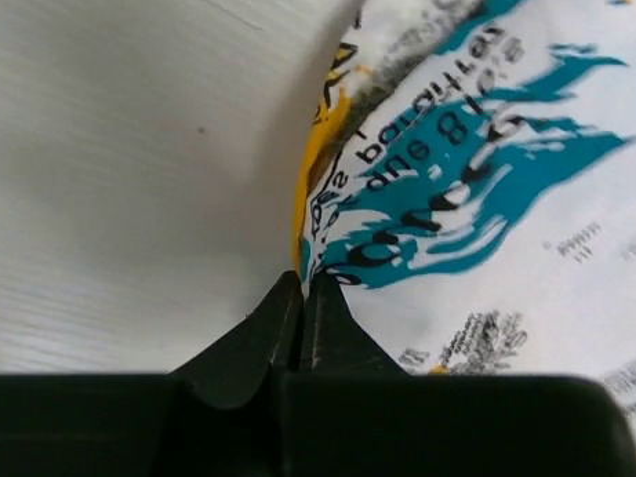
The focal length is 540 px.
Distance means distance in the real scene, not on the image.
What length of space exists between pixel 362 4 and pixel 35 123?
76 millimetres

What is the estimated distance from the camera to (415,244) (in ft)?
0.501

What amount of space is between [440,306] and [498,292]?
0.066ft

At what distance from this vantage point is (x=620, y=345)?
20.2cm

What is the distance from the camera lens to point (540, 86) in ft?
0.423

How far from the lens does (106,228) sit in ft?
0.471

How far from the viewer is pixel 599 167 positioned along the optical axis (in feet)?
0.490

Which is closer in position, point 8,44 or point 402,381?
point 402,381

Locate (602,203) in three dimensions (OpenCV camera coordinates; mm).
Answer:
(85, -10, 158)

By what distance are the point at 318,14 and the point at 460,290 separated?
96mm

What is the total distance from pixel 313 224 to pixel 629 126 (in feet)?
0.291

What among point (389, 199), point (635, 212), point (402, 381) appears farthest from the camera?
point (635, 212)

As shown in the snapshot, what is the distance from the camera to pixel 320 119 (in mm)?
128

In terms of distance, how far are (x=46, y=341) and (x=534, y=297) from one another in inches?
6.21

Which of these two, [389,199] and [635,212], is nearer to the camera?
[389,199]

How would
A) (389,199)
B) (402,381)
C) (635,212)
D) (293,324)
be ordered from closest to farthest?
(402,381) < (293,324) < (389,199) < (635,212)

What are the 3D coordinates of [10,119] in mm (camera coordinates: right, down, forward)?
(-67, -26, 119)

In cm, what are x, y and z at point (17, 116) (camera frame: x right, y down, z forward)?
(-6.6, -2.7, 11.9)

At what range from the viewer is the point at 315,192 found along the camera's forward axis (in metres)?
0.138

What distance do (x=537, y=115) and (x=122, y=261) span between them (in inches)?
4.62

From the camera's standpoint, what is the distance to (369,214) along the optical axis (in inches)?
5.67

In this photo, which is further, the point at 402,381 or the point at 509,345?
the point at 509,345

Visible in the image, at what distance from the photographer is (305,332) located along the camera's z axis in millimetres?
100
